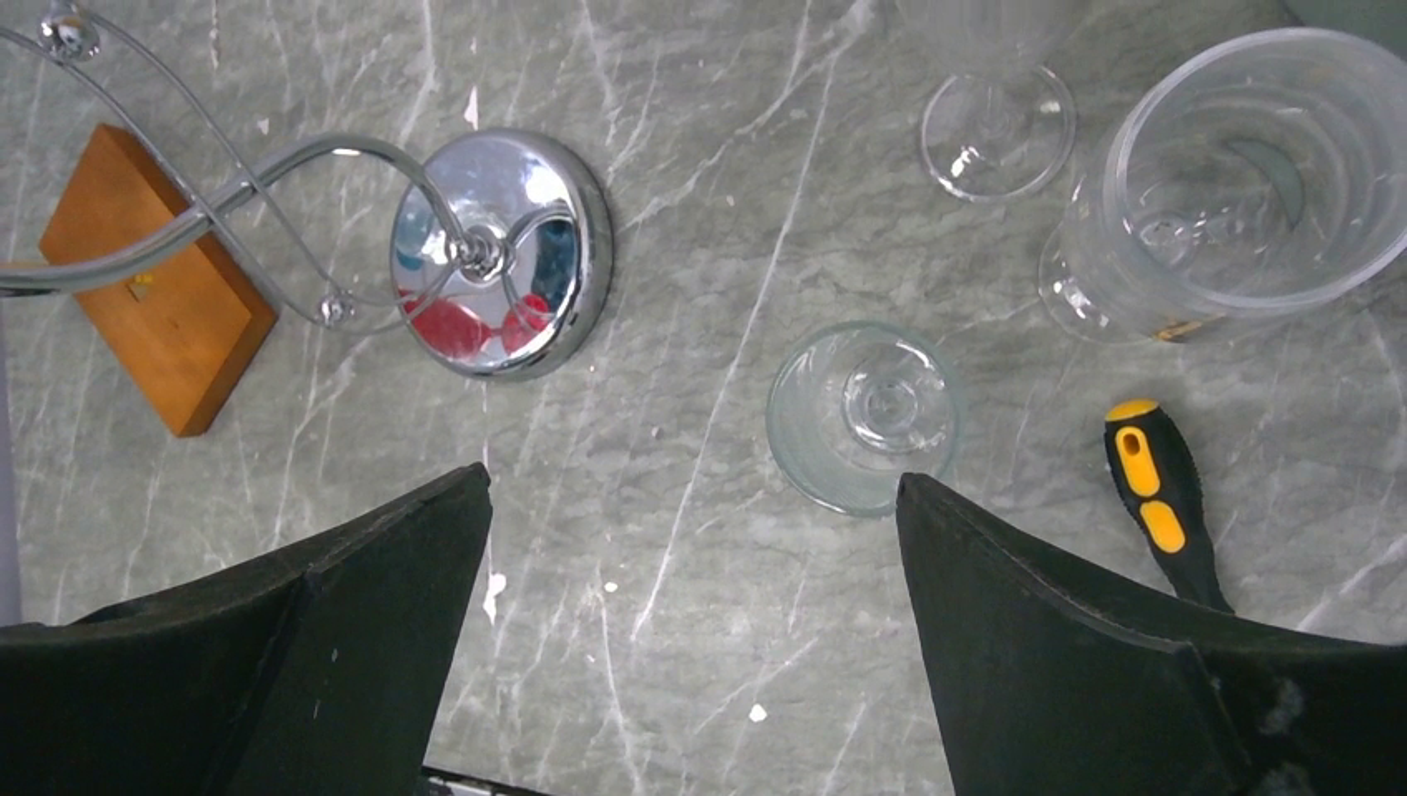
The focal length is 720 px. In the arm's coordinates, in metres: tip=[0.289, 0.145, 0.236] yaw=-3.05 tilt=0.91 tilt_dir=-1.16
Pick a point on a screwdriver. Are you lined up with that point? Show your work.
Screwdriver: pixel (1162, 499)
Spot straight below the gripper: (880, 421)
Offset right in the image ~ 0.118 m
Offset up in the image ~ -0.029 m
Image right, in the arm's axes = (cos(yaw), sin(yaw)) = (cos(-3.05), sin(-3.05)) = (-0.996, -0.091)
Image up, in the arm's axes = (-sin(yaw), cos(yaw)) = (0.091, -0.996)
Move = offset right * image right + offset up * image up = 0.118 * (-0.996, -0.091) + (-0.029) * (0.091, -0.996) = (-0.120, 0.018) m
New position = tip + move = (0.289, 0.145) + (-0.120, 0.018) = (0.169, 0.163) m
Length of the move = sqrt((-0.120)**2 + 0.018**2) = 0.121 m
Lined up (within 0.02 m)? 0.121 >= 0.02, so no
